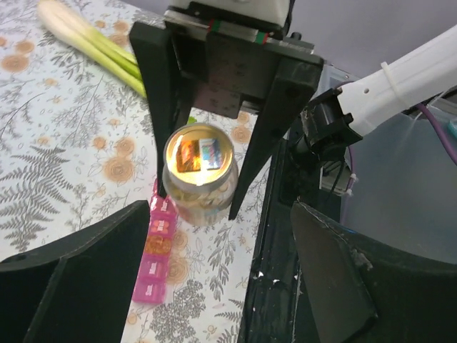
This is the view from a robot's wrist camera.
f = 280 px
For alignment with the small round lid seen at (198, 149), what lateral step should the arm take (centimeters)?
1.2cm to the left
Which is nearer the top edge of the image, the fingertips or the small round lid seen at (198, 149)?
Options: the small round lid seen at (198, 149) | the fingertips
the small round lid seen at (198, 149)
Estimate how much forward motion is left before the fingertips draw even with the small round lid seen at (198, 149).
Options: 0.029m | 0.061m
0.029m
